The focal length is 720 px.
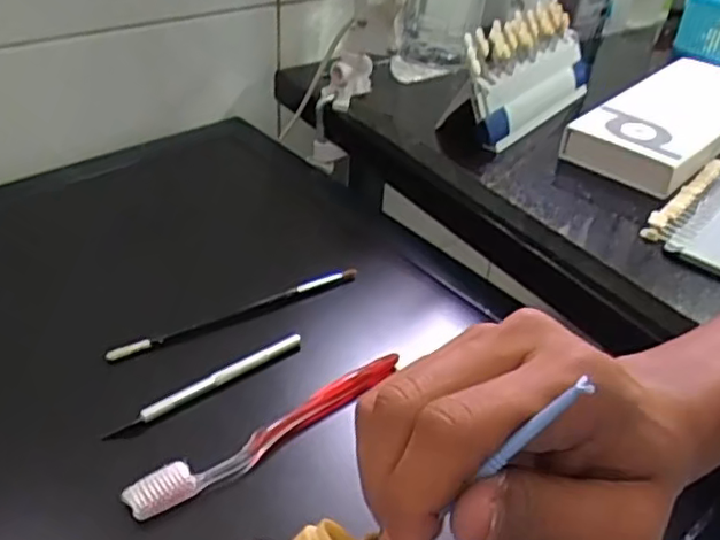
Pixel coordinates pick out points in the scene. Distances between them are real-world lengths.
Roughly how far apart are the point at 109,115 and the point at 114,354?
12.60 inches

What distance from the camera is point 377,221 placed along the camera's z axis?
61.5 cm

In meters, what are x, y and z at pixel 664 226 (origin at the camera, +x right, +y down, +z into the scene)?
(0.204, -0.029, 0.485)

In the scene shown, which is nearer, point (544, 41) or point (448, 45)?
point (544, 41)

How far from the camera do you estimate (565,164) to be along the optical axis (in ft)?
1.846

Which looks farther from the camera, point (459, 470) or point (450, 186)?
point (450, 186)

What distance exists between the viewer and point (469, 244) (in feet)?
1.836

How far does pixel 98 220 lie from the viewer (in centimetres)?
58.0

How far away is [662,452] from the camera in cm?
23.1

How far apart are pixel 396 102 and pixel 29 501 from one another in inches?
18.88

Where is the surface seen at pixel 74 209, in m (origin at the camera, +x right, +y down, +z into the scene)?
(-0.231, -0.049, 0.574)

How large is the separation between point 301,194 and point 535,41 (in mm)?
241

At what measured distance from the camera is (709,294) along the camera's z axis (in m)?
0.444

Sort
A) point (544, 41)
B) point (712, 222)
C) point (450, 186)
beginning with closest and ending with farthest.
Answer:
point (712, 222)
point (450, 186)
point (544, 41)

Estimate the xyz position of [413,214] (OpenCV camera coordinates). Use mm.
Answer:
(45, -46, 600)

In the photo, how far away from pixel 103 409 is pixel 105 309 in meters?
0.088

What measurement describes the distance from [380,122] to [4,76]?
365 millimetres

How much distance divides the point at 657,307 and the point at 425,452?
28.7cm

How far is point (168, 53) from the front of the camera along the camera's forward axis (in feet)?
2.301

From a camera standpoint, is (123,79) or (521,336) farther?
(123,79)

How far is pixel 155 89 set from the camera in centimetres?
66.3

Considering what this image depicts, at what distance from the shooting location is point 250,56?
2.428 ft

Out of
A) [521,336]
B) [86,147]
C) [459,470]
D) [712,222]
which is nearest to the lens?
[459,470]
